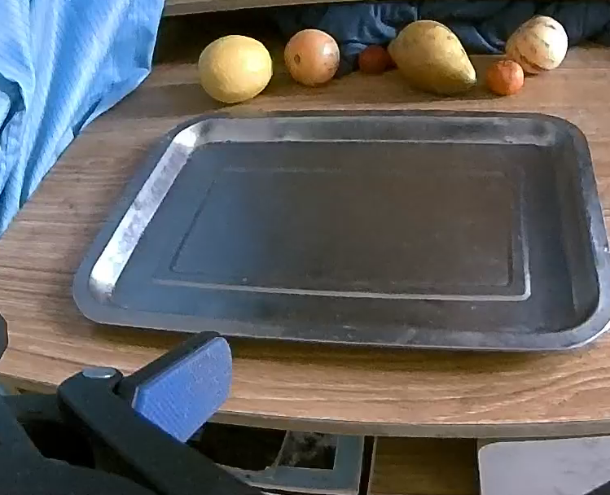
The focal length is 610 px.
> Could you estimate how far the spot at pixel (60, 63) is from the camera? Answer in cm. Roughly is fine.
47 centimetres.
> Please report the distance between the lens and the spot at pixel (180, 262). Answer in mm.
About 368 millimetres.
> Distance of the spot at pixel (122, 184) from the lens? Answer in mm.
Estimated at 442 millimetres.
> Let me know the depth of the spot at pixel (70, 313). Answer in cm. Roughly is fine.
I'd say 35 centimetres.
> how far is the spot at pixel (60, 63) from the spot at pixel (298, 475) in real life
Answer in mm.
About 367 millimetres.
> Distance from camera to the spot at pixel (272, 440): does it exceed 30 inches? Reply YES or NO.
NO
